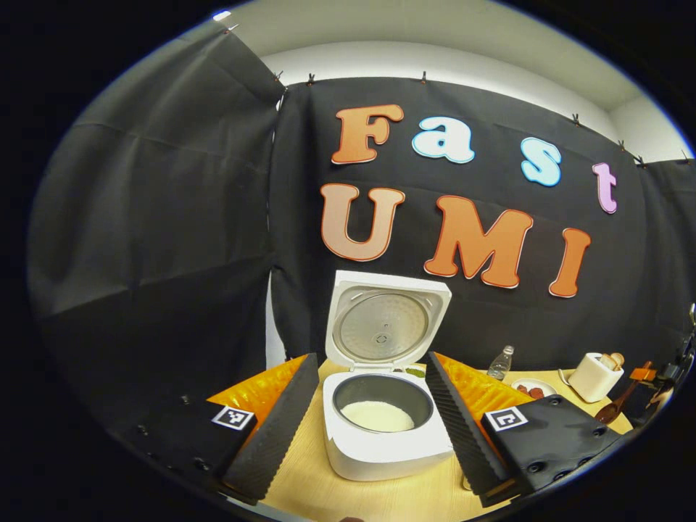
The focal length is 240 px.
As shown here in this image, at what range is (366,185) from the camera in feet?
2.615

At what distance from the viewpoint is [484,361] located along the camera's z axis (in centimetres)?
72.3

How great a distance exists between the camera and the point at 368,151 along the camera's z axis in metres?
0.776

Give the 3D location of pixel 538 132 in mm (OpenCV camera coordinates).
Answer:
(740, -601, 543)

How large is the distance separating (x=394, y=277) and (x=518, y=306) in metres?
0.601

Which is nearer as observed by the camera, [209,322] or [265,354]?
[209,322]

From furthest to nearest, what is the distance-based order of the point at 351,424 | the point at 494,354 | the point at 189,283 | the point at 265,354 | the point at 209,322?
the point at 265,354 > the point at 494,354 > the point at 209,322 > the point at 189,283 > the point at 351,424

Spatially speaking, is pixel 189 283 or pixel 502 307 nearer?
pixel 189 283

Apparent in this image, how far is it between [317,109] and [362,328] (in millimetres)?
1014

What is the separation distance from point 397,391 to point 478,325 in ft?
1.571

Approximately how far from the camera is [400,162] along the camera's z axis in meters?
0.744

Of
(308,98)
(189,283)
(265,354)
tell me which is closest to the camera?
(189,283)

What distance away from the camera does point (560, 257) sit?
0.587 m

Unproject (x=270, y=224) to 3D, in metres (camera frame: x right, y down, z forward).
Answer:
(-0.330, -0.175, 0.936)

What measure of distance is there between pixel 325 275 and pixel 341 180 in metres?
0.429

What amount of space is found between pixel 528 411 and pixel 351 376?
43.8 centimetres

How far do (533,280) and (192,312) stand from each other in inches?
44.98

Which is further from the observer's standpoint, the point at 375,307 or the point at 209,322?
the point at 209,322

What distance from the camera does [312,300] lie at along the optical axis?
1.003 meters

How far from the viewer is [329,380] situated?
41.8 centimetres

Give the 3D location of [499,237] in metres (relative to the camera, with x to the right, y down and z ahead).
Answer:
(0.510, -0.094, 0.662)

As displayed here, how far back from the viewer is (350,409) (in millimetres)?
405

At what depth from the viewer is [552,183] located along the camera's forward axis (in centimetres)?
56.4
